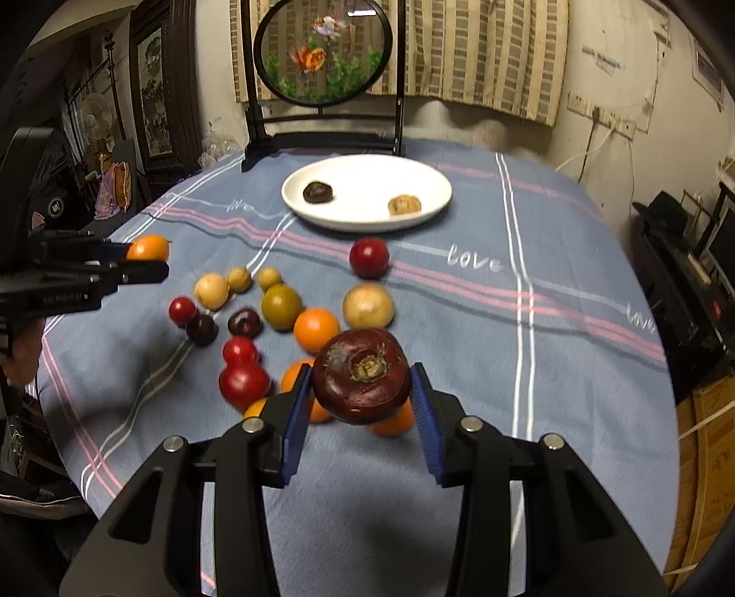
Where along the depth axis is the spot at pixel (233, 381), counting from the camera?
18.0 cm
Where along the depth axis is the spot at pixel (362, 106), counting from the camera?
102.3 cm
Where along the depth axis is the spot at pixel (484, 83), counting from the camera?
74.7 cm
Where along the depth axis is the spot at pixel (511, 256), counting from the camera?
31.3 cm
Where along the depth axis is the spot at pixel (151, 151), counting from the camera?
128.8 cm
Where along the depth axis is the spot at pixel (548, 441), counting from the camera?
6.1 cm
